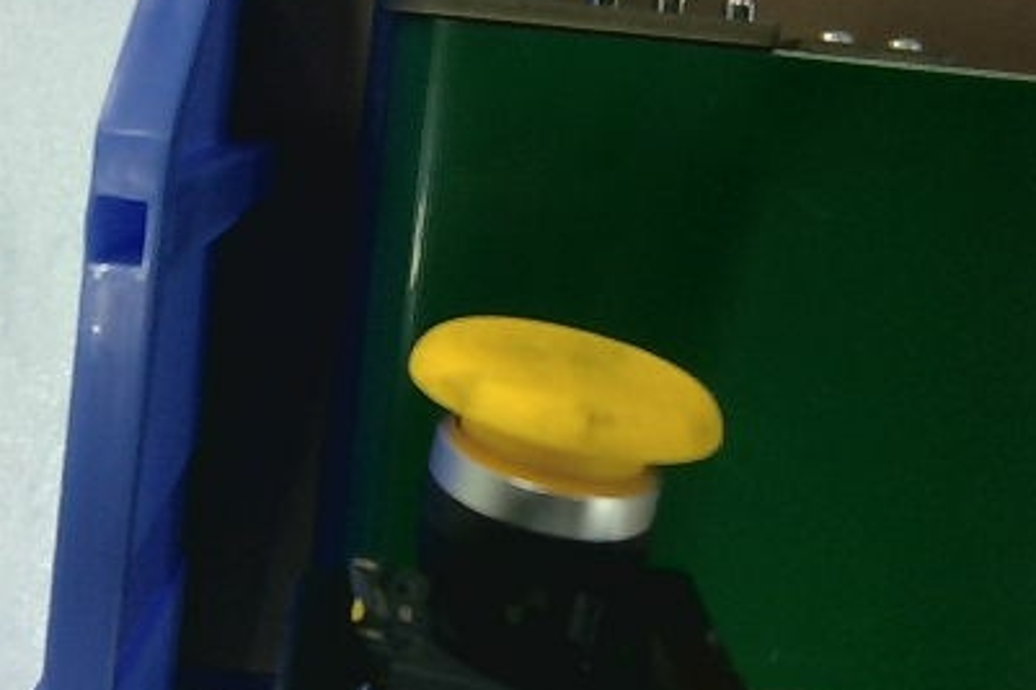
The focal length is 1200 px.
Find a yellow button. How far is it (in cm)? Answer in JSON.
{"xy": [561, 404], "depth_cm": 14.0}
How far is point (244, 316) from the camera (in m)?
0.33
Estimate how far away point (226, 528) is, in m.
0.34
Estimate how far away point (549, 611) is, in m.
0.14
